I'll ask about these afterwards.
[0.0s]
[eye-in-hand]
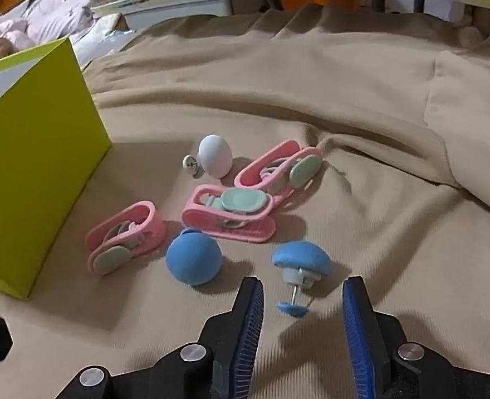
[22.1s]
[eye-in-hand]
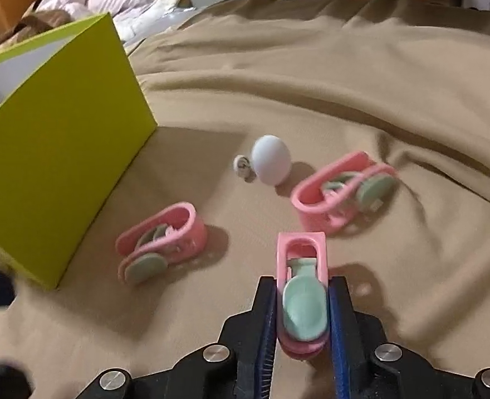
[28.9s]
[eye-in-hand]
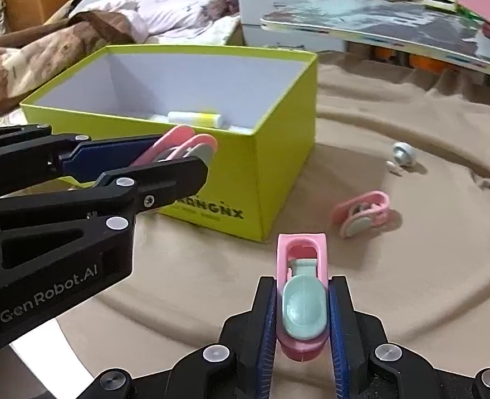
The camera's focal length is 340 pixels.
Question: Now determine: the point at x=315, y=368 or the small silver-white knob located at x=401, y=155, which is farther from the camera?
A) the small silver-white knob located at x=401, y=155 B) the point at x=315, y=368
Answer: A

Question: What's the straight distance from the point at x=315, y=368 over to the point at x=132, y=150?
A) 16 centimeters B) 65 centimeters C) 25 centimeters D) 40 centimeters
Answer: A

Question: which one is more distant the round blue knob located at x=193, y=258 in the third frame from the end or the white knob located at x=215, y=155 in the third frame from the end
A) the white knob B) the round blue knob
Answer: A

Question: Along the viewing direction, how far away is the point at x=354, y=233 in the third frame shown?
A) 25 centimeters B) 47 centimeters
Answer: A

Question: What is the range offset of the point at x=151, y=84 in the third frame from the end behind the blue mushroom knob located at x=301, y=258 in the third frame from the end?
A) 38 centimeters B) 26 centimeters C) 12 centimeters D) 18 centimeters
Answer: D

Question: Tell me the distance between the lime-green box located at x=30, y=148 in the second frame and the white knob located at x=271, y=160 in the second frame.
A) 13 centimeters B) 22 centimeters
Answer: A

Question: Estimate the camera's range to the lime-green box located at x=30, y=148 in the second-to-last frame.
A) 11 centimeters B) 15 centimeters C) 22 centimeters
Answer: B

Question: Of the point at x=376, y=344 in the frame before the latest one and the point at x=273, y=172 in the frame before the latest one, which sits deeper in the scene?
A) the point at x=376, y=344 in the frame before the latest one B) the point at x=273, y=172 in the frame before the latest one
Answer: B

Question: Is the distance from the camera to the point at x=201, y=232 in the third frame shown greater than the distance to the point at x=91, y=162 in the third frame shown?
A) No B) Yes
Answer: B

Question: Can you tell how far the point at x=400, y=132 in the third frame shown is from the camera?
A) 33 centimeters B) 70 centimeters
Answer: A

